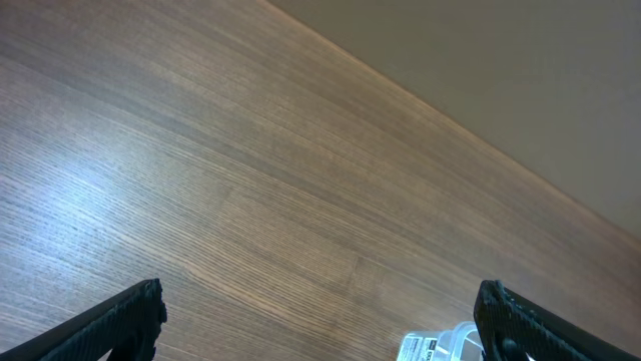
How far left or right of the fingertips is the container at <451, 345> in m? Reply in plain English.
From here, 0.113 metres to the right.
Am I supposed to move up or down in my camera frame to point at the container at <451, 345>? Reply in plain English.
Shift down, then it points at the container at <451, 345>.
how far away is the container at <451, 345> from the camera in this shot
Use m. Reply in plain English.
0.280 metres from the camera.
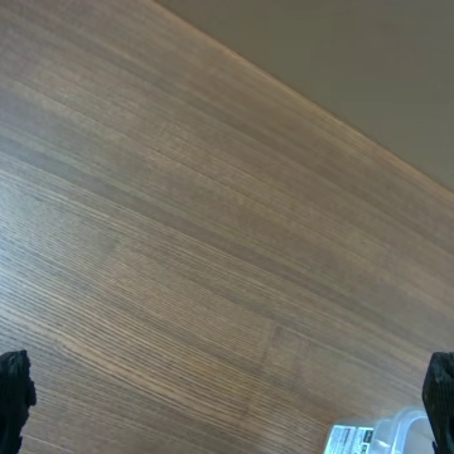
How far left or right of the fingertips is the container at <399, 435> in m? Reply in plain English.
From here, 0.115 metres to the right.
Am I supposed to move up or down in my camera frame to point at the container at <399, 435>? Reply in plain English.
Shift down, then it points at the container at <399, 435>.
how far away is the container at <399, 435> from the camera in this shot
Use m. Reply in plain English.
0.276 metres from the camera.
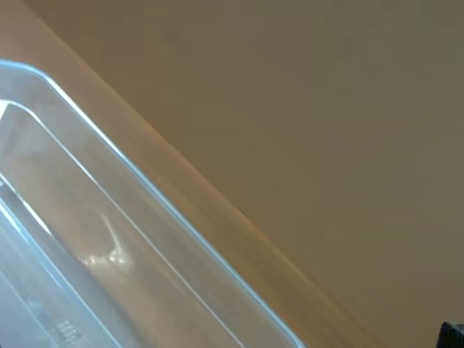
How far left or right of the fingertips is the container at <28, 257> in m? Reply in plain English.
From here, 0.101 metres to the left.
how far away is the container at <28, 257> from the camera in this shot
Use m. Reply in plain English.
0.224 metres from the camera.
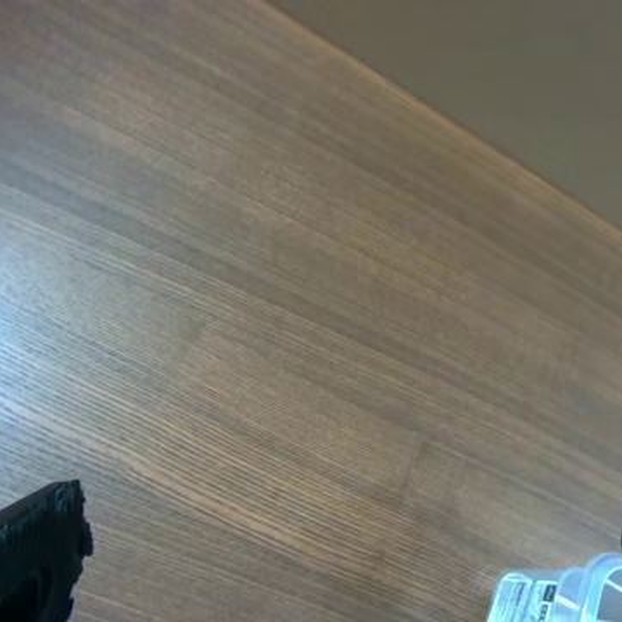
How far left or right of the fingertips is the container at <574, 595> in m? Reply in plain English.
From here, 0.111 metres to the right.
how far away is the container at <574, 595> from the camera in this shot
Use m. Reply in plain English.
0.285 metres from the camera.
